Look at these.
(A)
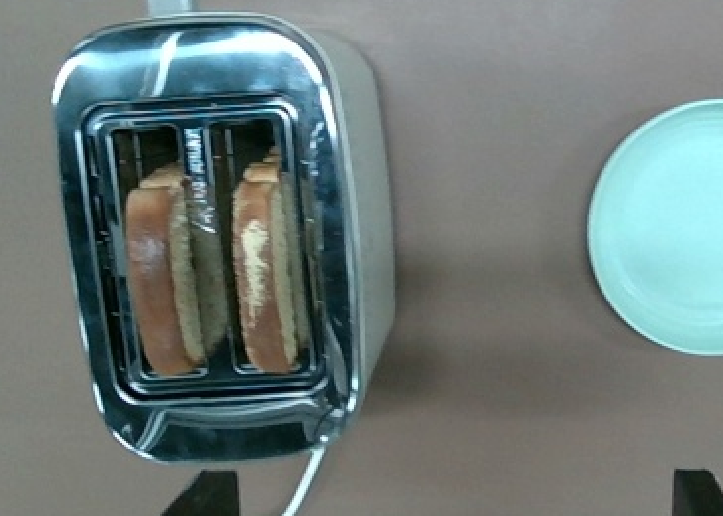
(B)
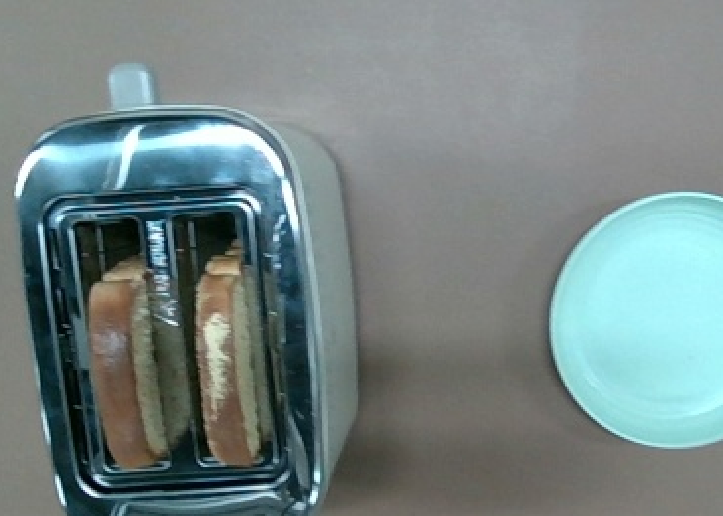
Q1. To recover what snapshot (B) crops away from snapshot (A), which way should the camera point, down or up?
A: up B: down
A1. B

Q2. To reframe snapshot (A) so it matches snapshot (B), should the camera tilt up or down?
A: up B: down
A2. A

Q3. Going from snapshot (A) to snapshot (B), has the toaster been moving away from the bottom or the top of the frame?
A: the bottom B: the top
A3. B

